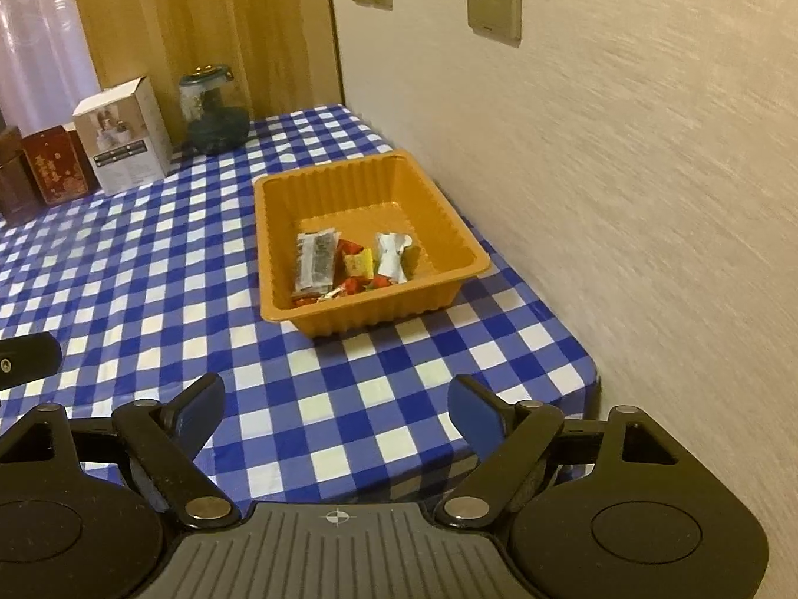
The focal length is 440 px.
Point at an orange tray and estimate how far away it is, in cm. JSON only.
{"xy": [378, 193], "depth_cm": 61.3}
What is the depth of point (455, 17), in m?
0.43
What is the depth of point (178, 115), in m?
0.87
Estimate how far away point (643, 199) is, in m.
0.27
